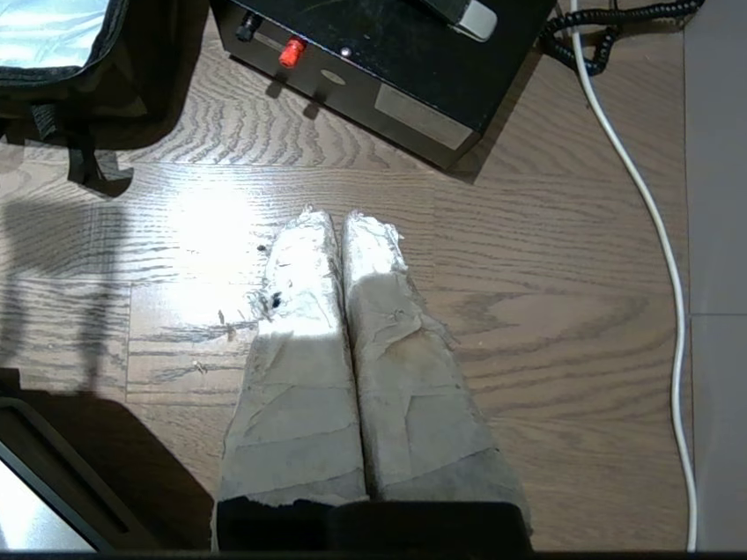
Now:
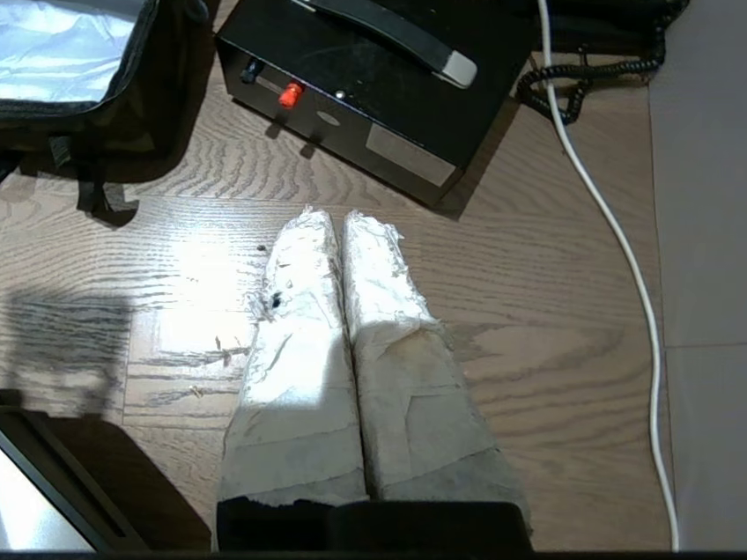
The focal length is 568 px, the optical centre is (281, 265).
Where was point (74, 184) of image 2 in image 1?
[64, 152]
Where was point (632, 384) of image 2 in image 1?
[655, 353]
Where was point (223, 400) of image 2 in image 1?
[228, 375]
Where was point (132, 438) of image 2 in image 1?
[136, 416]
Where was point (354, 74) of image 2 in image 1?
[361, 28]
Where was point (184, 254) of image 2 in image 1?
[183, 225]
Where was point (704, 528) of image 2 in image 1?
[724, 501]
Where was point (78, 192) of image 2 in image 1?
[69, 161]
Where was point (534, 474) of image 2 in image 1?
[549, 446]
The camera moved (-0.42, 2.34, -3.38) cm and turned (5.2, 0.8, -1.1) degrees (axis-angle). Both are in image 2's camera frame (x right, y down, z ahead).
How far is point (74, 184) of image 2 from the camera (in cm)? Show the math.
In image 1: (64, 152)
Lens distortion: small
Corrected for the turn = (64, 152) rotated by (-5.2, -0.8, 1.1) degrees = (60, 200)
Disparity in y = 200 − 184 = 16 px
Pixels from centre = 200 − 265 = -65 px
Depth = (focal length × move down − pixels from centre × move ahead) ÷ disparity = (568 × 2.34 − (-65) × (-3.38)) ÷ 16 = (1329.12 − 219.7) ÷ 16 = 1109.42 ÷ 16 = 69.3 cm
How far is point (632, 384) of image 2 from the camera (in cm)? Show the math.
In image 1: (655, 353)
Lens distortion: small
Corrected for the turn = (655, 353) rotated by (-5.2, -0.8, 1.1) degrees = (648, 413)
Disparity in y = 413 − 384 = 29 px
Pixels from centre = 413 − 265 = 148 px
Depth = (focal length × move down − pixels from centre × move ahead) ÷ disparity = (568 × 2.34 − 148 × (-3.38)) ÷ 29 = (1329.12 − (-500.24)) ÷ 29 = 1829.36 ÷ 29 = 63.1 cm
